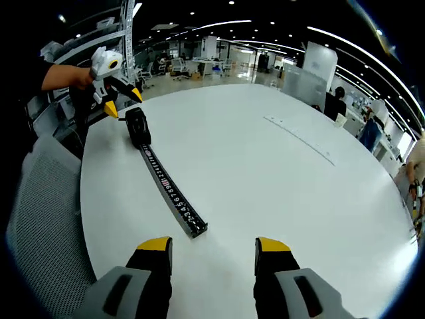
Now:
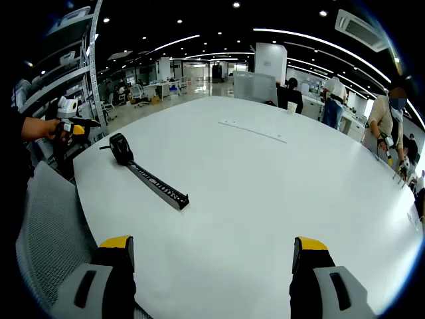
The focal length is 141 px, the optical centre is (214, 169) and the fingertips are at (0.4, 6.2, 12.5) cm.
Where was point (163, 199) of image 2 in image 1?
[171, 212]
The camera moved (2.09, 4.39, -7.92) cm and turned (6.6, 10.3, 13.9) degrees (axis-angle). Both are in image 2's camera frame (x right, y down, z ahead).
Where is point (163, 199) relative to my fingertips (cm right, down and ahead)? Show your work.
Match in image 1: (171, 212)
Lens distortion: small
Corrected for the turn = (171, 212) rotated by (-6.6, -10.3, -13.9) degrees = (154, 248)
Parallax in y = 248 - 199 = 49 px
Pixels from centre = 248 - 169 = 79 px
Depth = (focal length · move down - pixels from centre · move ahead) / parallax = (141 · 4.39 - 79 · (-7.92)) / 49 = (618.99 - (-625.68)) / 49 = 1244.67 / 49 = 25.4 cm
Right of the camera ≈ -9.9 cm
Down from the camera ≈ 5.9 cm
Offset = (right, down, depth) - fingertips = (-9.9, 5.9, 25.4) - (0.4, 6.2, 12.5) = (-10.3, -0.3, 12.9) cm
Is that point where the fingertips would close? no
